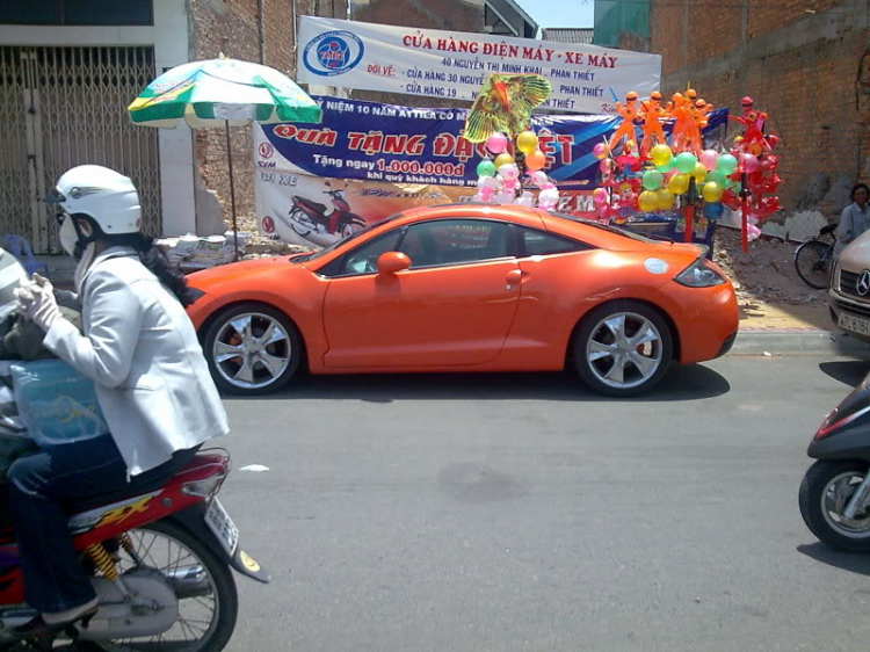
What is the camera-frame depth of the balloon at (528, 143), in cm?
1000.8
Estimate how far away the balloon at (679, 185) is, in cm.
914.1
